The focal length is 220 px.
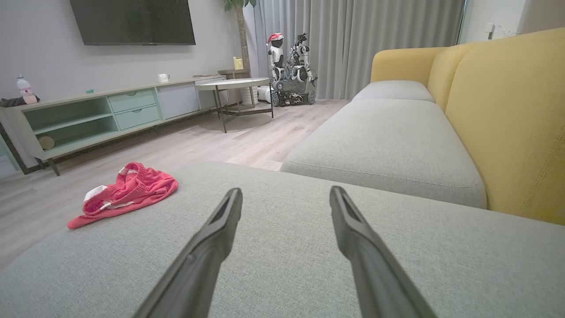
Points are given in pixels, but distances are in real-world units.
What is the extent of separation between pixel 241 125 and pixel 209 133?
384 mm

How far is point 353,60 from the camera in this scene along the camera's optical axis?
3.317m

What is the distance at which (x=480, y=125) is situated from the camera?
678mm

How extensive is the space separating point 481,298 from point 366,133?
62.0 centimetres

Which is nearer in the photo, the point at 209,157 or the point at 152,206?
the point at 152,206

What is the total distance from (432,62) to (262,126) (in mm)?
1870

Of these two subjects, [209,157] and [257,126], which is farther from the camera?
[257,126]

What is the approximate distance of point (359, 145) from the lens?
0.681 m

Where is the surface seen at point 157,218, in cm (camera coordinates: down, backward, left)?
(7.6, -39.5, 22.9)

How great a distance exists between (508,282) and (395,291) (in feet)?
0.961

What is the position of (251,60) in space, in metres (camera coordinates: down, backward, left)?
(-2.014, -3.756, 0.542)

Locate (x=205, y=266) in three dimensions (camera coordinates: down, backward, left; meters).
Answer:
(0.028, -0.069, 0.024)

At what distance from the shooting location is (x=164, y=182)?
1.531ft

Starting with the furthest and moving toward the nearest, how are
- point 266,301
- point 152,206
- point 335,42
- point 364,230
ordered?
point 335,42, point 152,206, point 266,301, point 364,230

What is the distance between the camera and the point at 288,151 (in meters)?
1.660

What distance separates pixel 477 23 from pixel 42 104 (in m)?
3.511

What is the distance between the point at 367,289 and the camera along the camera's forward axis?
6.5 centimetres

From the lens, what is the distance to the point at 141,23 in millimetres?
2055

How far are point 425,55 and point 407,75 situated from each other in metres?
0.241

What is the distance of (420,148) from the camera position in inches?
25.28

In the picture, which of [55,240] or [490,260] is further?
[55,240]

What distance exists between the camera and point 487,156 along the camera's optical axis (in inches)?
22.80

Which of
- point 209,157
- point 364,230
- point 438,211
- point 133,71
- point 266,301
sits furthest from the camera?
point 133,71
